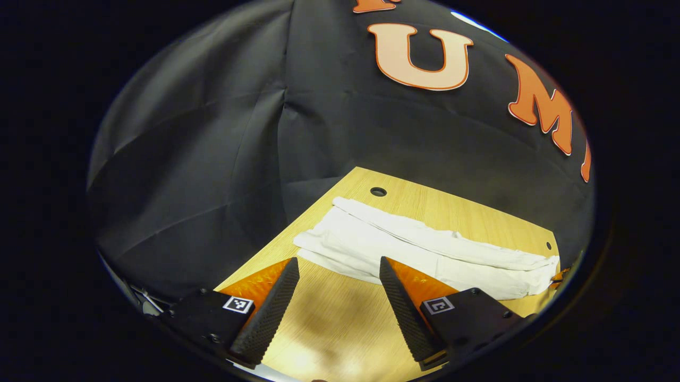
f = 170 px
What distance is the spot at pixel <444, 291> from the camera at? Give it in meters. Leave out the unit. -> 0.07
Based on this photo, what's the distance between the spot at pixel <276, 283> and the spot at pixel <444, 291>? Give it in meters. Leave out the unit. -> 0.10
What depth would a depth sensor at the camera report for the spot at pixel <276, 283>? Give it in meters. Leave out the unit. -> 0.09
